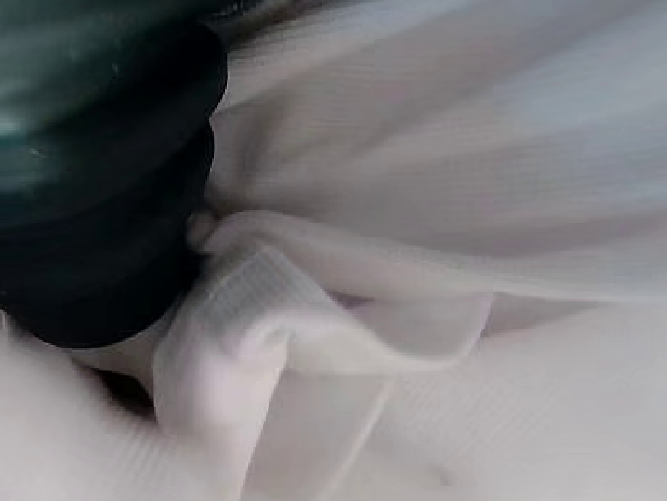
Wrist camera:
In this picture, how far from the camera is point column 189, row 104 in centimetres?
Approximately 7.0cm.
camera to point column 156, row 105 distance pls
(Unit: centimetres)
Close to 6.7cm.
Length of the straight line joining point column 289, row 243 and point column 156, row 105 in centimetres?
About 2.5cm, straight-line.
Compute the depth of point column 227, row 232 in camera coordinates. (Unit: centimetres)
7.3cm or so.
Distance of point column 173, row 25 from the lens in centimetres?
About 6.6cm.
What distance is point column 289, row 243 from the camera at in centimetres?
Roughly 7.2cm.
